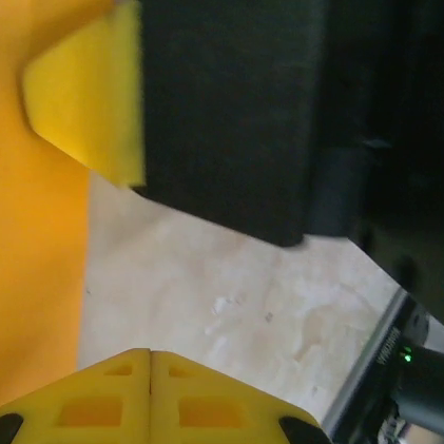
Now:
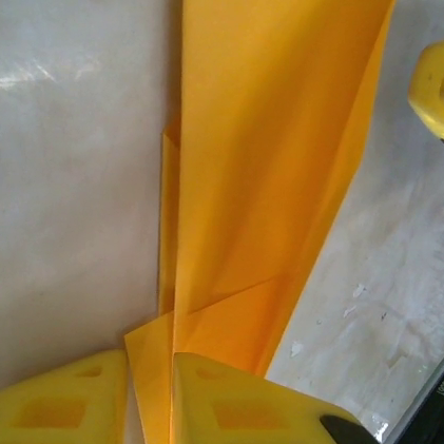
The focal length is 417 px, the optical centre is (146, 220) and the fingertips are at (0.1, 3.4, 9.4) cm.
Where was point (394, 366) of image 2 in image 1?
[305, 357]
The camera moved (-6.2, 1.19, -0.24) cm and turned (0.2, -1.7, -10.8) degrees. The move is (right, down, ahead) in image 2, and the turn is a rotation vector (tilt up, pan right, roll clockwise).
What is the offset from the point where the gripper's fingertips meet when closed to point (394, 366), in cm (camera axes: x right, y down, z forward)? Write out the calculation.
Same point in image 1: (305, 357)
Lens distortion: small
With the camera's turn undone = (305, 357) rotated by (-0.2, 1.7, 10.8) degrees = (290, 389)
Shift in x = 290 - 394 = -104 px
Pixels from centre = 290 - 146 = 144 px
Depth = (focal length * move right - pixels from centre * move ahead) / shift = (417 * (-6.2) - 144 * (-0.24)) / (-104) = (-2585.4 - (-34.56)) / (-104) = -2550.84 / (-104) = 24.5 cm
Right of the camera: about 14.8 cm
Down from the camera: about 8.7 cm
Offset = (right, down, depth) - fingertips = (14.8, 8.7, 24.5) - (0.1, 3.4, 9.4) = (14.7, 5.3, 15.1) cm
Would the fingertips close on that exact spot? no
